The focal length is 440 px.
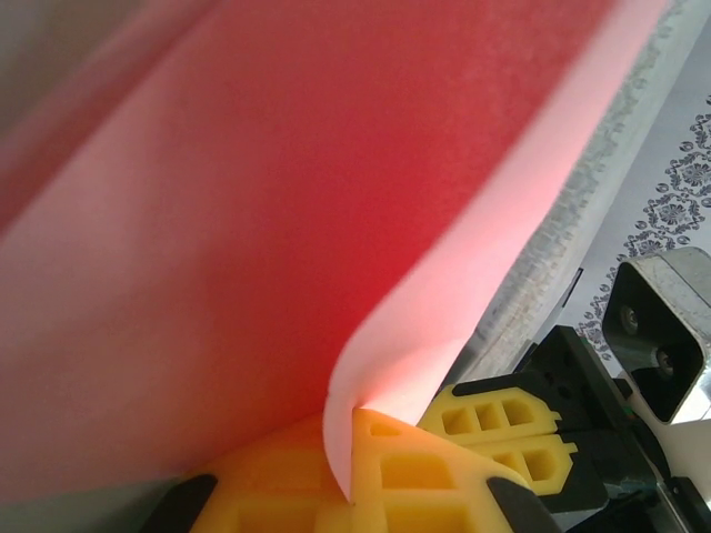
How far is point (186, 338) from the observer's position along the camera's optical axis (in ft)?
0.221

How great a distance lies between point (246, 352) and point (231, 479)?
0.77 inches

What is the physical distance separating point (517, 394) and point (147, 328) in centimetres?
13.1

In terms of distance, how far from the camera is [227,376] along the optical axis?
72 millimetres

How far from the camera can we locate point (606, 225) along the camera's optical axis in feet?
2.190

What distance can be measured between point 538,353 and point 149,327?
167 mm

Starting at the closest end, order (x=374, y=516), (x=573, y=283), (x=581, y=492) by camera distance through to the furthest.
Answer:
(x=374, y=516), (x=581, y=492), (x=573, y=283)

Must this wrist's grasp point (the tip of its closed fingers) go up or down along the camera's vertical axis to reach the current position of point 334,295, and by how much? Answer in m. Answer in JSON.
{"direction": "up", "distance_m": 0.030}

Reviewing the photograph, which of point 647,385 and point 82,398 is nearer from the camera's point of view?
point 82,398

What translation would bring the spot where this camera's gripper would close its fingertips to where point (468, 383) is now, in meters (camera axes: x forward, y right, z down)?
(0.070, 0.044, 0.008)

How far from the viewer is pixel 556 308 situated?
628 millimetres

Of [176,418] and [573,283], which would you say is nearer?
[176,418]

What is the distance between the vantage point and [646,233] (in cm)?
64.0

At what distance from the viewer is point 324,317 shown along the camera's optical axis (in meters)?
0.080

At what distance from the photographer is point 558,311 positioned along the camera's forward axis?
0.695m

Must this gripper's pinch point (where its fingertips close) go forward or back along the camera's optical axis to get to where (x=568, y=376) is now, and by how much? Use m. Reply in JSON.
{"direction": "forward", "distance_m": 0.074}

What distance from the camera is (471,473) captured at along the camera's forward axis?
64 millimetres

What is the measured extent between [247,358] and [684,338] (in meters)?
0.111

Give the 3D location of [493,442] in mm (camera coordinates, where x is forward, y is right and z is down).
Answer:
(145, 49, 58)

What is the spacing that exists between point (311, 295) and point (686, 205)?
2.323ft

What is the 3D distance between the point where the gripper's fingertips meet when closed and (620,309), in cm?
10.7

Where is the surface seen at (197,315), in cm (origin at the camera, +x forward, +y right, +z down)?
(6.8, -2.4, 0.7)

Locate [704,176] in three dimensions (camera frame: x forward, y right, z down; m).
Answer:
(0.571, 0.472, -0.125)

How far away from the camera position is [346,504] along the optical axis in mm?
57

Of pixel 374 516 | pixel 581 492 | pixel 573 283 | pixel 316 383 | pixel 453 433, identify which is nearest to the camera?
pixel 374 516

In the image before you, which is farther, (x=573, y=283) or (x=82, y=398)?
(x=573, y=283)

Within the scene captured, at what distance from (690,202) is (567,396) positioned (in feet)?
1.963
